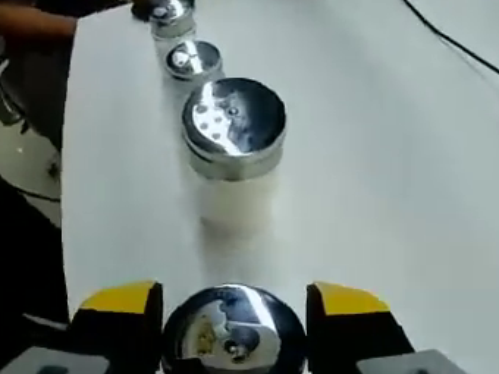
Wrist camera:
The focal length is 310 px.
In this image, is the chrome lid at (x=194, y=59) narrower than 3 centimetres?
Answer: no
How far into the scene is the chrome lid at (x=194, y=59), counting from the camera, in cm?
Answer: I'd estimate 24.2 centimetres.
